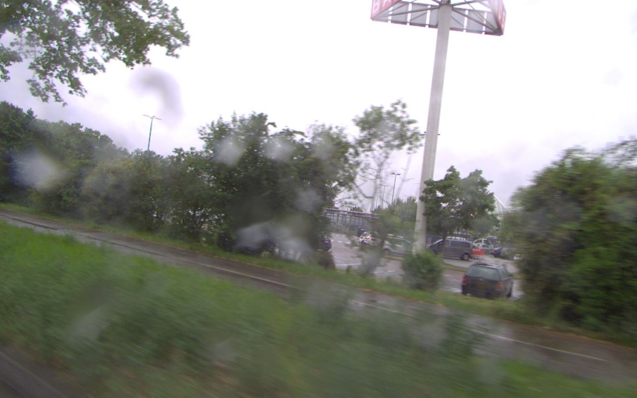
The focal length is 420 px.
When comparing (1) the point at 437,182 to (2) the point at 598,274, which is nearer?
(2) the point at 598,274

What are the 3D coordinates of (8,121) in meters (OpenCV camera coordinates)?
(-21.00, -4.98, 30.19)

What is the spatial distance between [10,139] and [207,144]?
2142 cm

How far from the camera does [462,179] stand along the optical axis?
98.8 ft

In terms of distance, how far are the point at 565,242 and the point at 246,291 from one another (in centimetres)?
681

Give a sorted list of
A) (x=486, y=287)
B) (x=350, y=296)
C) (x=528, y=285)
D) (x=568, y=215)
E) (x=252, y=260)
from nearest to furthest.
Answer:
(x=350, y=296), (x=568, y=215), (x=528, y=285), (x=252, y=260), (x=486, y=287)

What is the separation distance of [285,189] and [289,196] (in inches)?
10.8

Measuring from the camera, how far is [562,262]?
28.2 feet

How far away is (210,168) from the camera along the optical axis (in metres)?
15.8

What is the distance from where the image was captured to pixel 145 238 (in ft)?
54.5

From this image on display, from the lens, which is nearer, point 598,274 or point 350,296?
point 350,296

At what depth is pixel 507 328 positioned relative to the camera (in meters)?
7.48

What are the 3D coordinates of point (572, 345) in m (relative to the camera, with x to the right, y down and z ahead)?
(4.33, 2.38, 6.68)

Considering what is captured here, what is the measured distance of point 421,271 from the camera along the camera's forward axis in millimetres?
11425

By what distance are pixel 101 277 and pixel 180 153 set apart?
496 inches

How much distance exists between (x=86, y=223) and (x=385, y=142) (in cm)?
1539

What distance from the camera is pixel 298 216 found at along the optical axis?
14.5 meters

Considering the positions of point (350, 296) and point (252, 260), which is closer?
point (350, 296)

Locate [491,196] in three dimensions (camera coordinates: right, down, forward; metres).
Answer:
(13.00, -0.20, 30.56)

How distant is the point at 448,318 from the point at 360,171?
657 centimetres

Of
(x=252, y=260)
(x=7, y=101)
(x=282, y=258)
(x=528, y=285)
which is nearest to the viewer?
(x=528, y=285)

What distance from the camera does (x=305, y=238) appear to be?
1532 centimetres

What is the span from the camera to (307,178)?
15.0 m
